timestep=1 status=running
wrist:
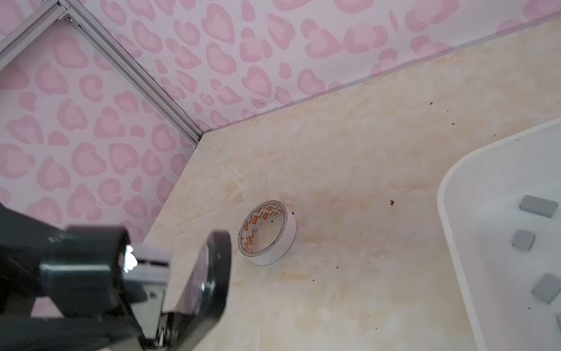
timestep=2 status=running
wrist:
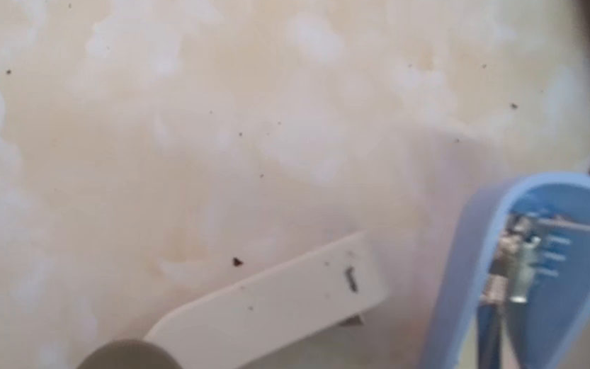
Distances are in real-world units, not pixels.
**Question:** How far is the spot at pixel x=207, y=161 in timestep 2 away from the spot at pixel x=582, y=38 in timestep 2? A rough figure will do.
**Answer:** 123 mm.

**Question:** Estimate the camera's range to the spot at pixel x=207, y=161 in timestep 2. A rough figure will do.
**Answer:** 131 mm.

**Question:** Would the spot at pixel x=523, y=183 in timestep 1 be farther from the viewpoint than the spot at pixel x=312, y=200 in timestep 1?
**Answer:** No.

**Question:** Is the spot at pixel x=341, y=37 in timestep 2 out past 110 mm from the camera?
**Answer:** Yes.

